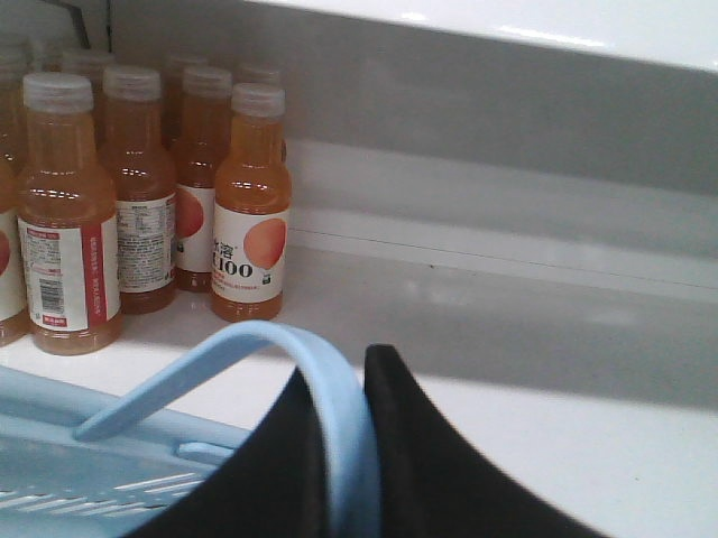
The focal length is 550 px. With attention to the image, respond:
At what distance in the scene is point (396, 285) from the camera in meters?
0.584

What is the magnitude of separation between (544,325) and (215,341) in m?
0.494

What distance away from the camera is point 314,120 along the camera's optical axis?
571 mm

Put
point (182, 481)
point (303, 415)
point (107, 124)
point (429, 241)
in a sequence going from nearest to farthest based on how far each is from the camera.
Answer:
point (303, 415), point (182, 481), point (107, 124), point (429, 241)

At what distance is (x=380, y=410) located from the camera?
88 millimetres

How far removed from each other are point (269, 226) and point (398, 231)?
0.715ft

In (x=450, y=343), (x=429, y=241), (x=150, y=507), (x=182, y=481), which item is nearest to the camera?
(x=182, y=481)

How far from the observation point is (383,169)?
0.597 meters

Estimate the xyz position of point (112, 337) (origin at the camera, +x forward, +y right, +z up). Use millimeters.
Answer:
(431, -182, -72)

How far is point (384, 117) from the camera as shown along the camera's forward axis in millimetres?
569

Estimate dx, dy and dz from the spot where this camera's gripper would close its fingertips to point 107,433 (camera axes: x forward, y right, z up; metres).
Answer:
(0.029, -0.065, -0.020)

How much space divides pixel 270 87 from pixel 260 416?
0.784ft

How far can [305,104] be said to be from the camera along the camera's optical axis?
56.4 centimetres

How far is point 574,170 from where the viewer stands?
0.596m

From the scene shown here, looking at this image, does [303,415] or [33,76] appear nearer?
[303,415]

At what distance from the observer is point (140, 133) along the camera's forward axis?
41.1 cm

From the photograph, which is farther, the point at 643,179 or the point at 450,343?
the point at 643,179

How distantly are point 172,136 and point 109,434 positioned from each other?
1.177ft

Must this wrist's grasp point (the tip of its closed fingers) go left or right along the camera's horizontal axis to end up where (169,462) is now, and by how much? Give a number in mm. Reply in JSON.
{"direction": "left", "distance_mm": 59}

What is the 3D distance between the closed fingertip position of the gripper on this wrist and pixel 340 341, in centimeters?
36.3

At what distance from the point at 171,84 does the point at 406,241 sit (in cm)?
30.4

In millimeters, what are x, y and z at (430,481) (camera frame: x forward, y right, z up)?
(68, 10, -29)

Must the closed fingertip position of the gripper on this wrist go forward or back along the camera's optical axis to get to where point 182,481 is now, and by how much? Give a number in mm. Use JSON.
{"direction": "forward", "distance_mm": 106}

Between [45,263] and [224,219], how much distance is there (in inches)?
5.16

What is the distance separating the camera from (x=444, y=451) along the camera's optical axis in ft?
0.245

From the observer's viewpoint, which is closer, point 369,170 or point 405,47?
point 405,47

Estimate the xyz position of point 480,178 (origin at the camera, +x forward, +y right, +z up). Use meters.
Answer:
(0.600, 0.143, 0.072)
